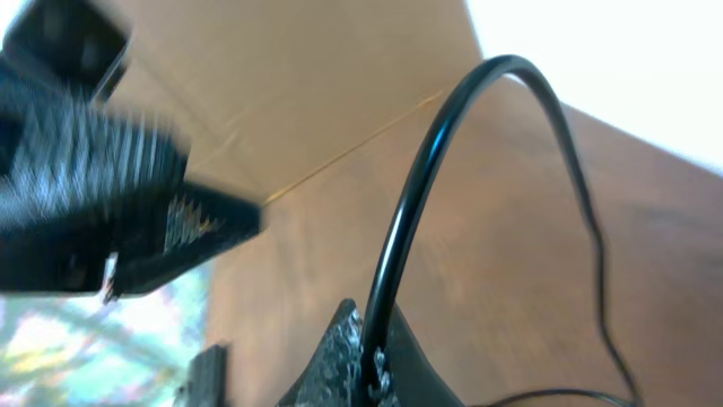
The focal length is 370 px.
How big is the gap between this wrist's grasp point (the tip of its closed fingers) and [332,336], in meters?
0.021

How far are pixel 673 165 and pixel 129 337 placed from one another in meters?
1.314

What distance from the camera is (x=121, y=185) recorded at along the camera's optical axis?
95 millimetres

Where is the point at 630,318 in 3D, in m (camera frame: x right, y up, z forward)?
(0.286, -0.122, 0.380)

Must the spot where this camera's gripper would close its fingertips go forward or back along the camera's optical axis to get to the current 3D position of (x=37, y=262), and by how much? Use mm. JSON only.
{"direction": "forward", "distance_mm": 40}

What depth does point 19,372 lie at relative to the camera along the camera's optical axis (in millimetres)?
1048

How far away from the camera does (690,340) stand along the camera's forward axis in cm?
34.5

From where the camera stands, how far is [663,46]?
407mm

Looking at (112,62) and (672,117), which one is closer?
(112,62)

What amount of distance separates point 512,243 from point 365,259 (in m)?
0.239

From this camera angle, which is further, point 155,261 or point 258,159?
point 258,159

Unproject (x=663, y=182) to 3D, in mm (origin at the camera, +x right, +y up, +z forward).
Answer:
(387, 24, 460)

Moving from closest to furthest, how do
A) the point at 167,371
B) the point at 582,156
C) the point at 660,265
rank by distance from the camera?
the point at 660,265 < the point at 582,156 < the point at 167,371

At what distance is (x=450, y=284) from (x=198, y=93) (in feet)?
2.037

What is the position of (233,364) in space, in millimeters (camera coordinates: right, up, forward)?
(-211, -276, 619)

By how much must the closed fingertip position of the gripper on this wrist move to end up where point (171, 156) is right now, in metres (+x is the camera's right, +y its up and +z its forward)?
(-0.050, 0.047, 0.004)

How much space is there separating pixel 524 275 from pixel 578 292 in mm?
64

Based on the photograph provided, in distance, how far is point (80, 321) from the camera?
1003 mm

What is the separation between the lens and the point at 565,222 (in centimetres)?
49.1

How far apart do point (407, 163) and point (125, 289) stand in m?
0.637

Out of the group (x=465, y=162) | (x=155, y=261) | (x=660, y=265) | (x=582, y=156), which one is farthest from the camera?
(x=465, y=162)

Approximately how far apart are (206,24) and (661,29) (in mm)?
702

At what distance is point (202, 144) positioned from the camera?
81.5cm

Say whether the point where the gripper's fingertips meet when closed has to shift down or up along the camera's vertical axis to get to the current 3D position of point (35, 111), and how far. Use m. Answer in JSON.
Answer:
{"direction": "up", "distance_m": 0.059}

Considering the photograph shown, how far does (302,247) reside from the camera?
742mm

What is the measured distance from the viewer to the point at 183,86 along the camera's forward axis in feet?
2.436

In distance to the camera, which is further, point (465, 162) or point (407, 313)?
point (465, 162)
